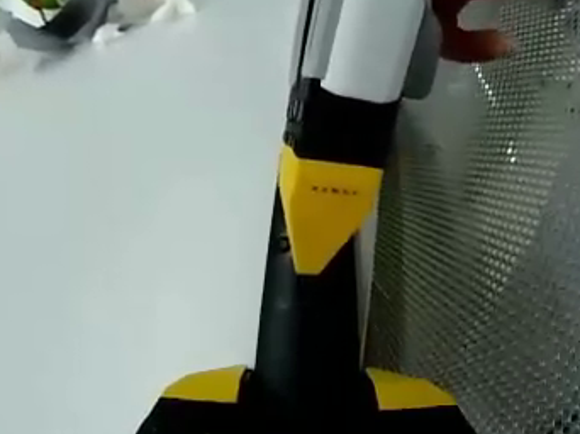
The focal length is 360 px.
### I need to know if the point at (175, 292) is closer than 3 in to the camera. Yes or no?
No

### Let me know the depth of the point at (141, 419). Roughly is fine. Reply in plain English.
In this image, the depth of the point at (141, 419) is roughly 12 cm.

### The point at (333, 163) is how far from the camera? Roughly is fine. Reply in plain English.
The estimated depth of the point at (333, 163) from the camera is 10 cm.

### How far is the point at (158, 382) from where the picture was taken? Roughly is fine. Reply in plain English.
Seen from the camera, the point at (158, 382) lies at a depth of 13 cm.

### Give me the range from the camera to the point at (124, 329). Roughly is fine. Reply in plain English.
In camera coordinates, the point at (124, 329) has a depth of 14 cm.

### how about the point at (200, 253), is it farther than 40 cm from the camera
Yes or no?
No

